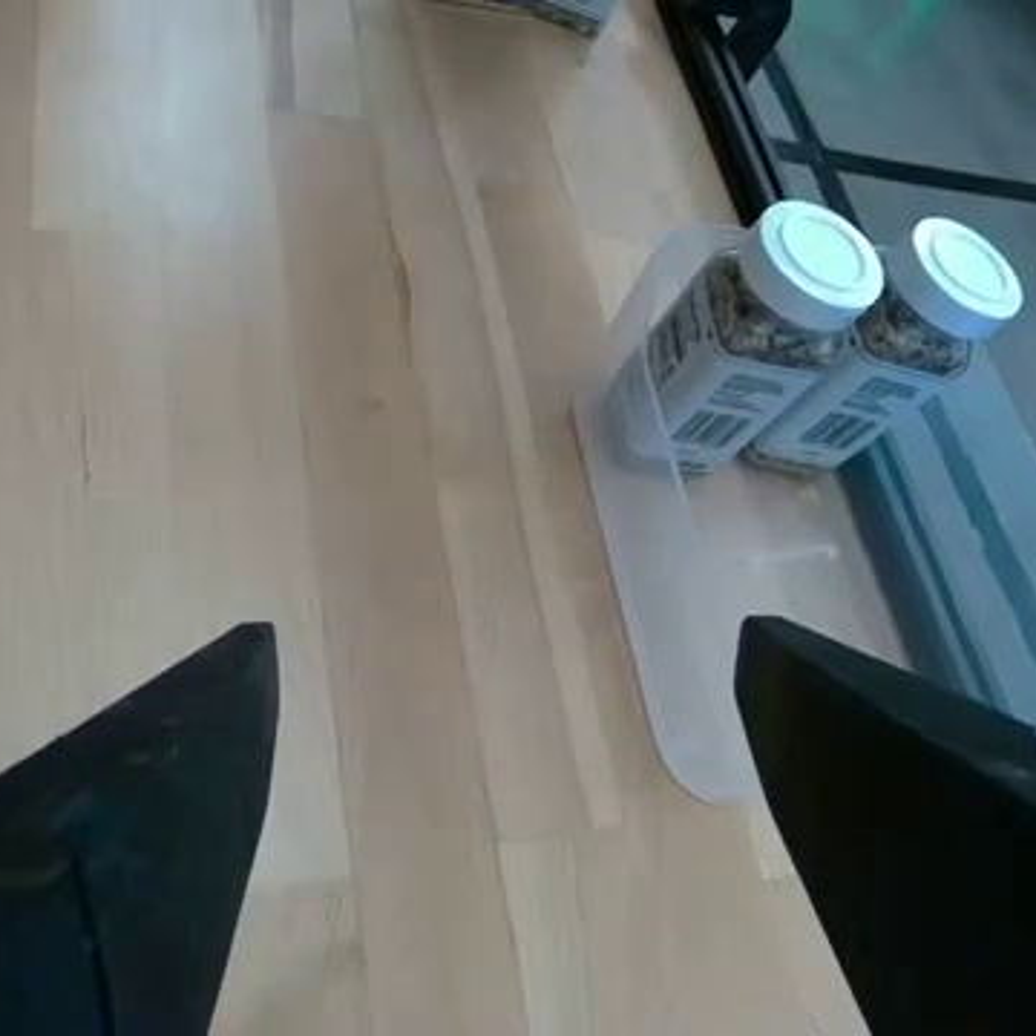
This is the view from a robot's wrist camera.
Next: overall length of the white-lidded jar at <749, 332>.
roughly 4.0 inches
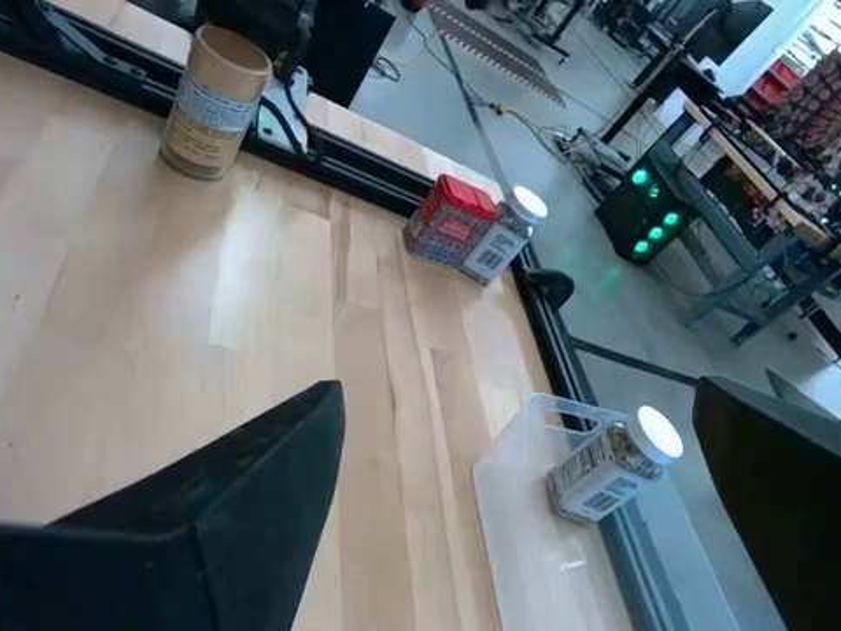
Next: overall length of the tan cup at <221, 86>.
roughly 4.8 inches
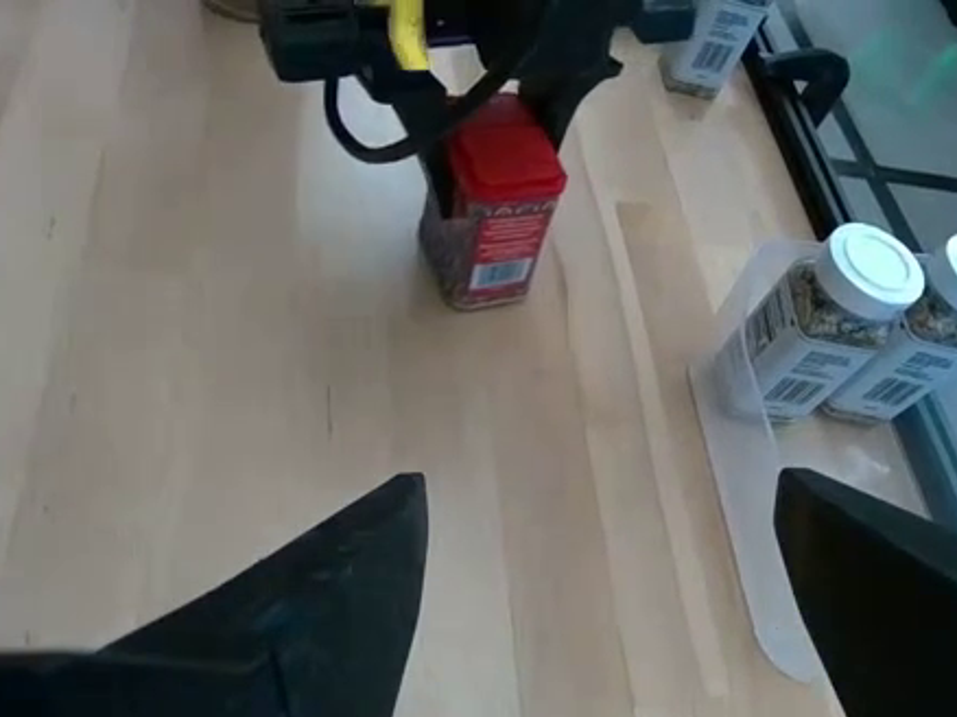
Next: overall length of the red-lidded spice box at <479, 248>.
roughly 3.8 inches
